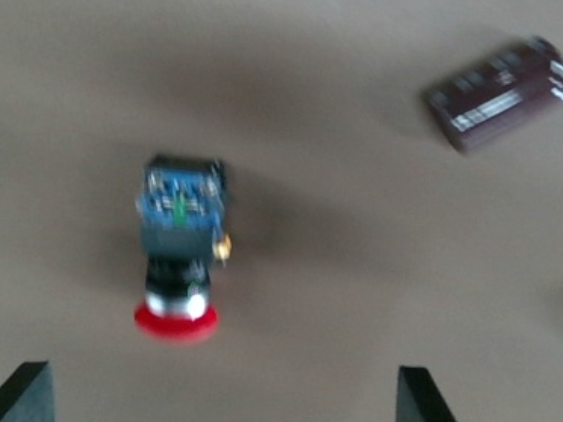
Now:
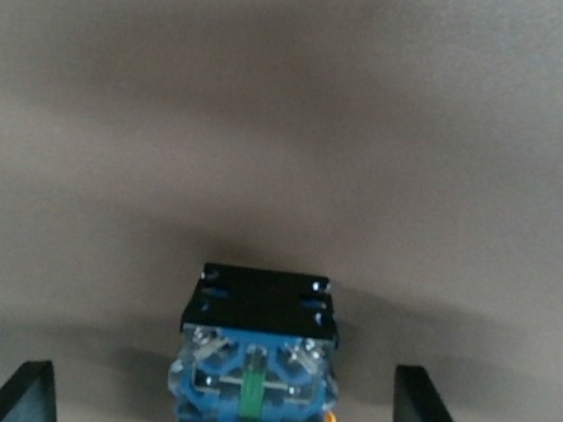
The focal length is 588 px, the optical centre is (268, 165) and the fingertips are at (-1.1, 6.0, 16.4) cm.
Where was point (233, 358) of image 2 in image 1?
[169, 191]
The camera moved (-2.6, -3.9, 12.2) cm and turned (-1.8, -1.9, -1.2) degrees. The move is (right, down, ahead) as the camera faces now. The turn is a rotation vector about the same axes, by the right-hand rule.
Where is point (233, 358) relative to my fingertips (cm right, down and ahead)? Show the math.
Match in image 1: (169, 191)
Lens distortion: small
With the camera's turn undone = (169, 191) rotated by (1.8, 1.9, 1.2) degrees = (189, 171)
Shift in y = 171 - 358 = -187 px
Pixels from centre = 171 - 165 = 6 px
Depth = (focal length · move down - pixels from centre · move ahead) / shift = (588 · (-3.9) - 6 · 12.2) / (-187) = (-2293.2 - 73.2) / (-187) = -2366.4 / (-187) = 12.7 cm
Right of the camera = (x - centre x) · depth / focal length = (233 - 268) · 12.7 / 588 = -0.8 cm
Down from the camera = (y - centre y) · depth / focal length = (358 - 165) · 12.7 / 588 = 4.2 cm
From the fingertips = (right, down, depth) - fingertips = (-0.8, 4.2, 12.7) - (-1.1, 6.0, 16.4) = (0.3, -1.8, -3.7) cm
Between the fingers? no
